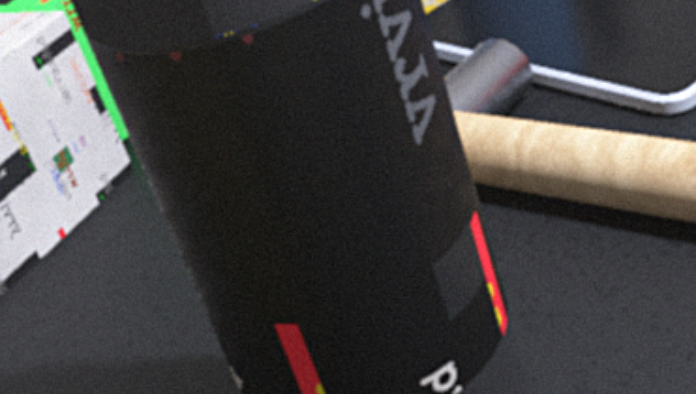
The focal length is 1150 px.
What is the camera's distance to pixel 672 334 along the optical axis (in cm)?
34.2

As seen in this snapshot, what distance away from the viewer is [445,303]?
277 mm

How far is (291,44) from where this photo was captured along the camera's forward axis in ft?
0.76

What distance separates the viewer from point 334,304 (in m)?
0.27

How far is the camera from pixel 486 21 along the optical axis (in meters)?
0.52

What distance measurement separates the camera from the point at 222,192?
0.25 m

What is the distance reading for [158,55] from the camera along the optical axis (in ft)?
0.77
